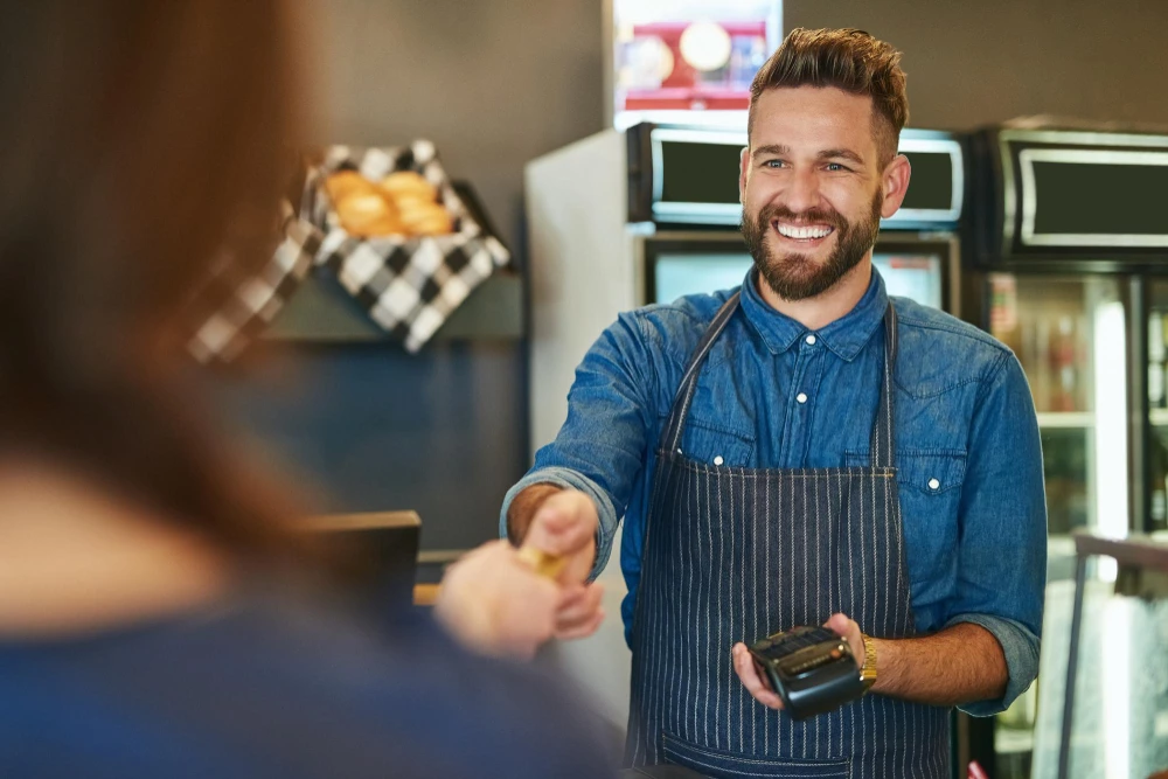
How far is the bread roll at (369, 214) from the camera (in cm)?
316.6
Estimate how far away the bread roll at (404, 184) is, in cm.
332.2
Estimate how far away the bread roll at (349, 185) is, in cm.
326.0
